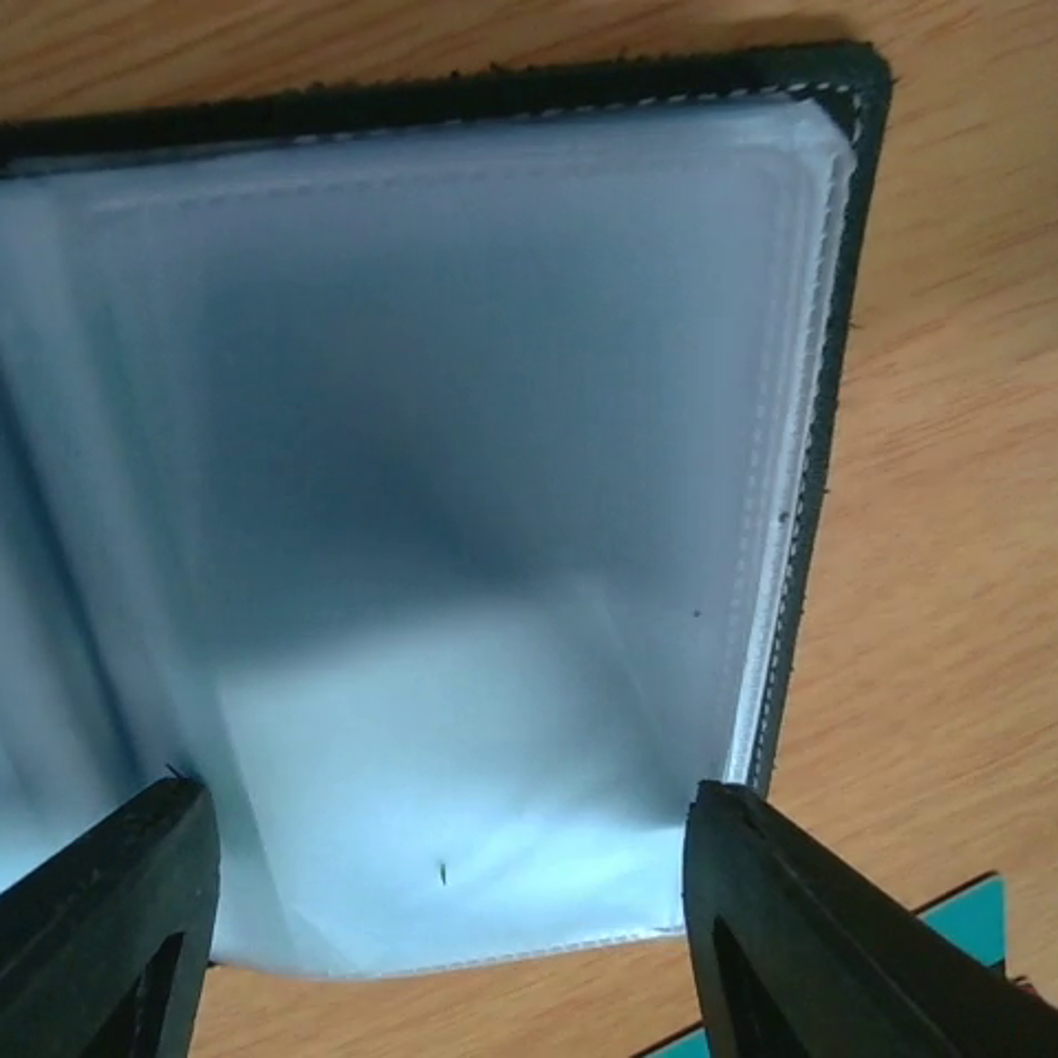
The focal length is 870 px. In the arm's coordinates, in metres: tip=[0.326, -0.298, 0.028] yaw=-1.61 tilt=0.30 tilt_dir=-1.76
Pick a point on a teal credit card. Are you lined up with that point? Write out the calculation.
Teal credit card: pixel (968, 915)
Where the gripper would land: (423, 756)
Error right in the picture ≈ 0.115 m
Error up in the picture ≈ -0.079 m
Picture right, in the arm's axes = (cos(yaw), sin(yaw)) = (cos(-1.61), sin(-1.61)) = (-0.039, -0.999)
Picture up, in the arm's axes = (-sin(yaw), cos(yaw)) = (0.999, -0.039)
Move = error right × picture right + error up × picture up = 0.115 × (-0.039, -0.999) + (-0.079) × (0.999, -0.039) = (-0.083, -0.112) m
New position = tip + move = (0.326, -0.298) + (-0.083, -0.112) = (0.243, -0.410) m
Distance to move = √((-0.083)² + (-0.112)²) = 0.139 m
Lined up (within 0.02 m)? 0.139 ≥ 0.02, so no
